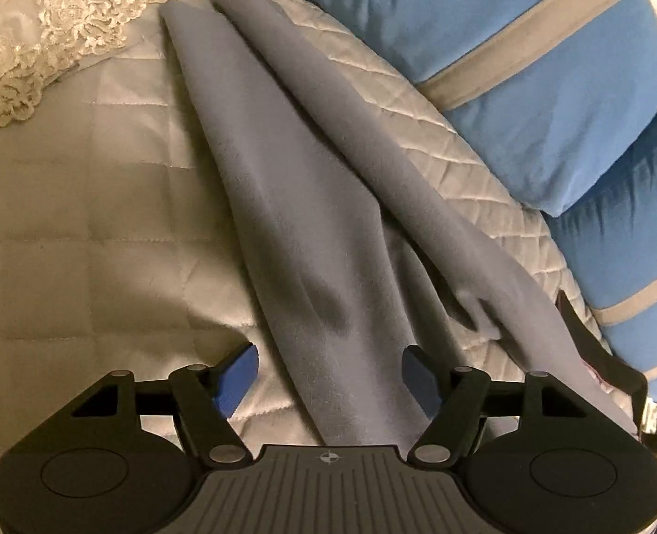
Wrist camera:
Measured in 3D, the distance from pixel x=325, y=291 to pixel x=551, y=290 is 303 millimeters.
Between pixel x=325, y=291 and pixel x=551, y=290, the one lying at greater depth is pixel x=551, y=290.
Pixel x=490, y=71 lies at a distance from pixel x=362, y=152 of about 177 millimeters.
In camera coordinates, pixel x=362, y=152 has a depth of 219 millimeters.
